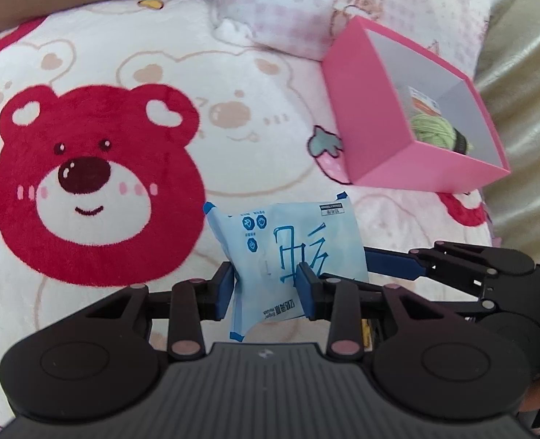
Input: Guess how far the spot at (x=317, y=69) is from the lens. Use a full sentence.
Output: Seen from the camera, the spot at (x=317, y=69) lies at a depth of 35 centimetres.
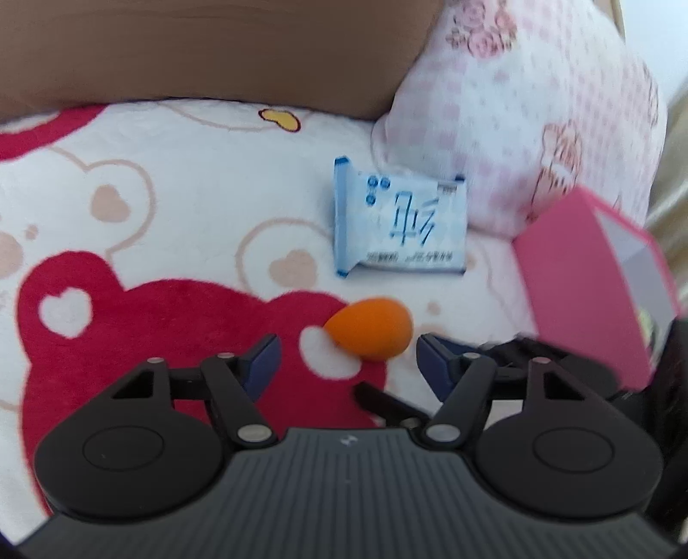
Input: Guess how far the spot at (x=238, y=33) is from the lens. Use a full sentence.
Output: Seen from the camera, the spot at (x=238, y=33) lies at a depth of 19 centimetres.
